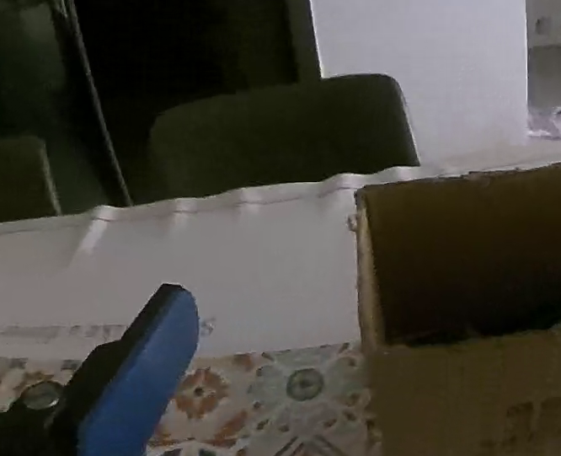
In this picture, how far from the camera is the spot at pixel (88,297)?
A. 91 cm
B. 146 cm
C. 35 cm
D. 56 cm
Answer: D
In this picture, how far from the camera is the spot at pixel (494,279)?
A. 36 cm
B. 23 cm
Answer: A
In this picture, how far from the camera is the spot at pixel (249,208)?
A. 33 cm
B. 129 cm
C. 65 cm
Answer: C
In this picture, how far from the camera is the spot at pixel (112,140)?
A. 167 cm
B. 237 cm
C. 336 cm
D. 117 cm
Answer: A
In this picture, how far from the camera is the spot at pixel (349,303)?
A. 23 cm
B. 47 cm
Answer: B
In this picture, how far from the camera is the spot at pixel (304,410)?
A. 106 cm
B. 38 cm
C. 176 cm
D. 64 cm
Answer: B
how far away is the spot at pixel (495,217) from the camera in this shot
A. 49 cm
B. 72 cm
C. 23 cm
D. 33 cm
Answer: D
From the spot at pixel (304,410), how far is the spot at pixel (494,279)?
A. 7 cm
B. 11 cm
C. 18 cm
D. 28 cm
Answer: C
